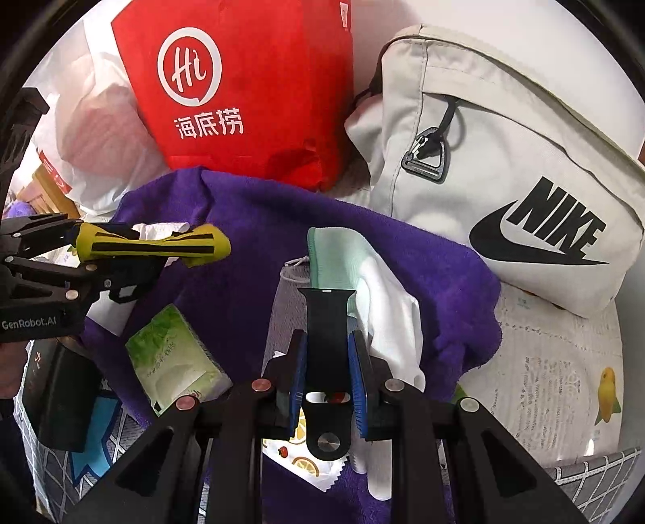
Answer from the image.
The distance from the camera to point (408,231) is 17.2 cm.
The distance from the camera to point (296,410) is 7.1 cm.
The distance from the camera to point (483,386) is 13.8 cm.
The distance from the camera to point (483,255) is 15.8 cm.
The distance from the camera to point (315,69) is 13.5 cm.
